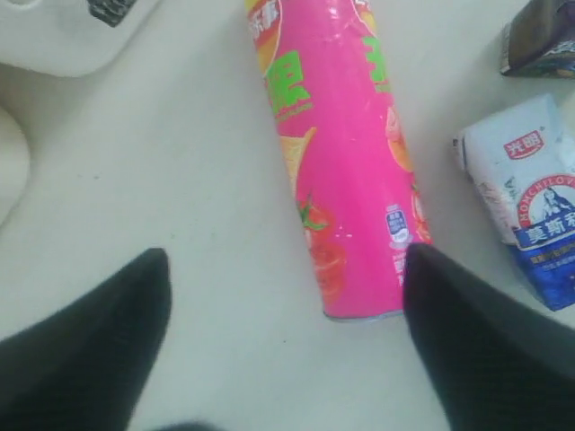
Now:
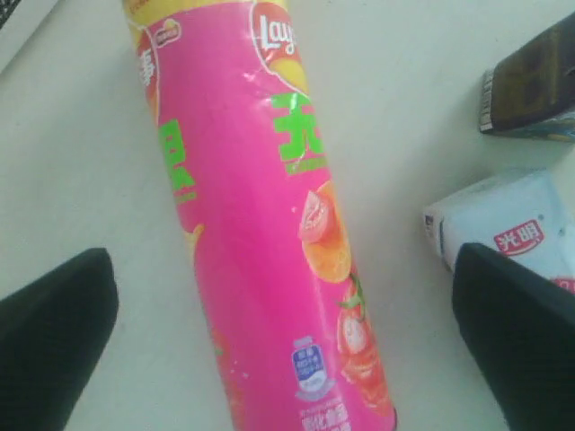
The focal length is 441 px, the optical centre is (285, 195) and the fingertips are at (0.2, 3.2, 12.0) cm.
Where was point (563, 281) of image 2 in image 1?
[559, 177]
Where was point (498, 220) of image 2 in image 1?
[507, 132]
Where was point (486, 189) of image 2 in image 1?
[500, 112]
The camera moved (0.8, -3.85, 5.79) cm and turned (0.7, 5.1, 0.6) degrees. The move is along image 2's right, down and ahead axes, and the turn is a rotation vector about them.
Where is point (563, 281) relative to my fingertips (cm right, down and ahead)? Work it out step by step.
In image 1: (559, 177)
Lens distortion: small
With the camera's turn undone = (559, 177) rotated by (-0.7, -5.1, -0.6) degrees = (507, 181)
Parallax in y = 181 - 281 = -100 px
Pixels from centre = 181 - 195 = -14 px
Depth = (focal length × move down - pixels from centre × move ahead) / parallax = (441 × (-3.85) - (-14) × 5.79) / (-100) = (-1697.85 - (-81.06)) / (-100) = -1616.79 / (-100) = 16.2 cm
Right of the camera = (x - centre x) × depth / focal length = (563 - 285) × 16.2 / 441 = 10.2 cm
Down from the camera = (y - centre y) × depth / focal length = (281 - 195) × 16.2 / 441 = 3.2 cm
Offset = (right, down, depth) - fingertips = (10.2, 3.2, 16.2) - (0.2, 3.2, 12.0) = (10.0, 0.0, 4.2) cm
Would closing now pinch that exact spot? no
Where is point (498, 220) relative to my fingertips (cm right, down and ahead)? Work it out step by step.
In image 1: (507, 132)
Lens distortion: small
With the camera's turn undone = (507, 132) rotated by (-0.7, -5.1, -0.6) degrees = (459, 138)
Parallax in y = 138 - 220 = -82 px
Pixels from centre = 138 - 195 = -57 px
Depth = (focal length × move down - pixels from centre × move ahead) / parallax = (441 × (-3.85) - (-57) × 5.79) / (-82) = (-1697.85 - (-330.03)) / (-82) = -1367.82 / (-82) = 16.7 cm
Right of the camera = (x - centre x) × depth / focal length = (498 - 285) × 16.7 / 441 = 8.1 cm
Down from the camera = (y - centre y) × depth / focal length = (220 - 195) × 16.7 / 441 = 0.9 cm
Offset = (right, down, depth) - fingertips = (8.1, 0.9, 16.7) - (0.2, 3.2, 12.0) = (7.9, -2.3, 4.7) cm
Would closing now pinch that exact spot? no
